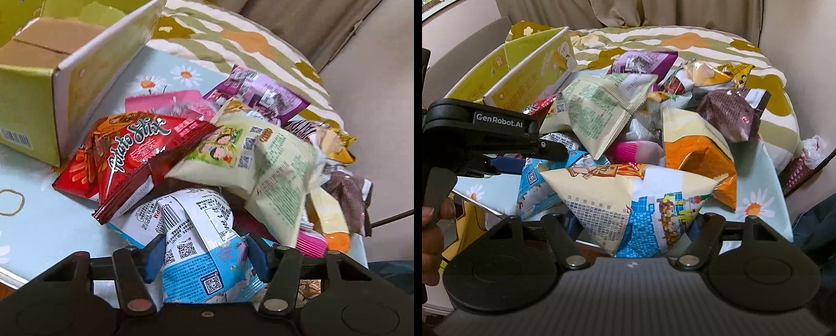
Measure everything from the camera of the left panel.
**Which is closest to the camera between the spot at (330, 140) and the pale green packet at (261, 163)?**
pale green packet at (261, 163)

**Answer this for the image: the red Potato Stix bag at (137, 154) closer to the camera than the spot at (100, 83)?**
yes

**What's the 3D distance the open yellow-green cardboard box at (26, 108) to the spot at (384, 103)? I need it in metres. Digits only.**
1.193

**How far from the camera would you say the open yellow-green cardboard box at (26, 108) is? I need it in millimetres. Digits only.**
133

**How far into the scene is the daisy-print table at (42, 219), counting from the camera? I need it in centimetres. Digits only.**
17.2

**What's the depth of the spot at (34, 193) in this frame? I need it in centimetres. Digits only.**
18.0

